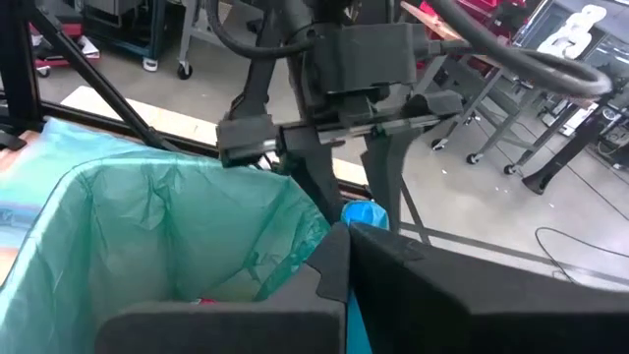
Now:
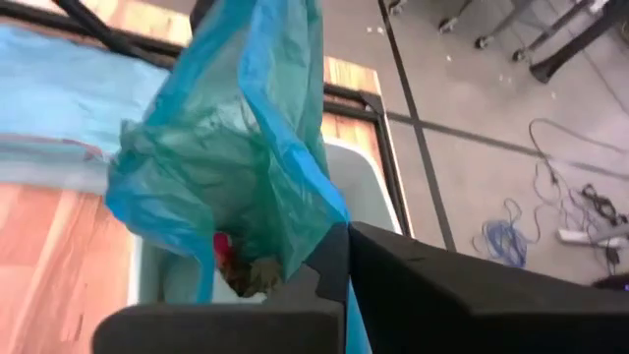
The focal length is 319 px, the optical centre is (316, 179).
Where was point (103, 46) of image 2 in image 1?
[141, 142]
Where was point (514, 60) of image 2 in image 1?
[506, 173]
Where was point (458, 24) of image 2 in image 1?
[448, 143]
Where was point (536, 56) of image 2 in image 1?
[525, 170]
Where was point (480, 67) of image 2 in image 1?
[475, 180]
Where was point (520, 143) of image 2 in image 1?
[530, 251]
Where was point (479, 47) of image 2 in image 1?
[471, 162]
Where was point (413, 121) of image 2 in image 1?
[418, 228]
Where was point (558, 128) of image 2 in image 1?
[565, 236]
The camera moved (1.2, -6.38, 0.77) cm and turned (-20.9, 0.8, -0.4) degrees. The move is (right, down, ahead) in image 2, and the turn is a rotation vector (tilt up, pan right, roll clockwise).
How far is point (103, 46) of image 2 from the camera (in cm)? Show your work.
Match in image 1: (141, 142)
Lens distortion: small
With the camera's turn undone = (141, 142) rotated by (20.9, -0.8, 0.4) degrees = (114, 10)
Disparity in y = 10 − 46 = -36 px
Pixels from centre = 10 − 179 = -169 px
Depth = (focal length × move down − pixels from centre × move ahead) ÷ disparity = (319 × (-6.38) − (-169) × 0.77) ÷ (-36) = (-2035.22 − (-130.13)) ÷ (-36) = -1905.09 ÷ (-36) = 52.9 cm
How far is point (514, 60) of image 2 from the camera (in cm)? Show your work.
Match in image 1: (506, 173)
Lens distortion: small
With the camera's turn undone = (506, 173) rotated by (20.9, -0.8, 0.4) degrees = (515, 52)
Disparity in y = 52 − 60 = -8 px, too small to triangulate
Depth by eye ≈ 335.2 cm
